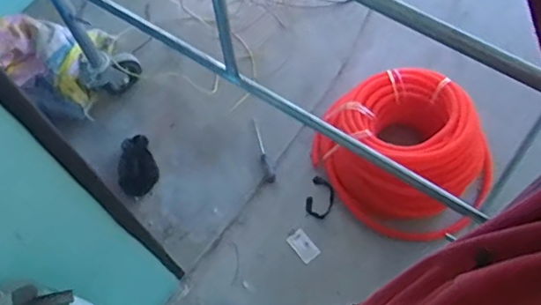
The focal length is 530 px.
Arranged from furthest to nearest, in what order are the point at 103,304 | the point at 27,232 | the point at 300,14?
1. the point at 300,14
2. the point at 103,304
3. the point at 27,232

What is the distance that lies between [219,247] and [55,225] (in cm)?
44.8

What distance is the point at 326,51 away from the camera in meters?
1.769

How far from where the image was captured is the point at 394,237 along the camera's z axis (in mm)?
1476

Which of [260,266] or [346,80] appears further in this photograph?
[346,80]

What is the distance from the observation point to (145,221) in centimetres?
158.2

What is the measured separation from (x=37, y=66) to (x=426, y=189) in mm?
1226

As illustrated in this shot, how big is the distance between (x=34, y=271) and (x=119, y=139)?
1.698 feet

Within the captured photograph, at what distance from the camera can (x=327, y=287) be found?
4.796 feet

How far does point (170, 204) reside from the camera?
1.582m

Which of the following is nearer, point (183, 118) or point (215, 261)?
point (215, 261)

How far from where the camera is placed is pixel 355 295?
1.433 metres

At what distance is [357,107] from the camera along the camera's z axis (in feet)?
4.960

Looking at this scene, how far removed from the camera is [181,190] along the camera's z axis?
1.591 metres

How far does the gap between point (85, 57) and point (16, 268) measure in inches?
26.25

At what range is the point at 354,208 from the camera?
4.984ft

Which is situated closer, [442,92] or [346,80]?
[442,92]

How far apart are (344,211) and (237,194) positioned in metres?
0.320

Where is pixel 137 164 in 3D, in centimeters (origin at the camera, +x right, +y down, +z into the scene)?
(-38.8, 3.5, 153.6)

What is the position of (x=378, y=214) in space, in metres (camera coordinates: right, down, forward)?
(0.302, 0.174, 1.477)

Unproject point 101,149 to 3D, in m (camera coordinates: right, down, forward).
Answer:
(-0.540, -0.010, 1.691)

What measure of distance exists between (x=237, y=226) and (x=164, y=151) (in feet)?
1.127

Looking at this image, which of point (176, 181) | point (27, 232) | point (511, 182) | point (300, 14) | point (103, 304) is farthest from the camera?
point (300, 14)
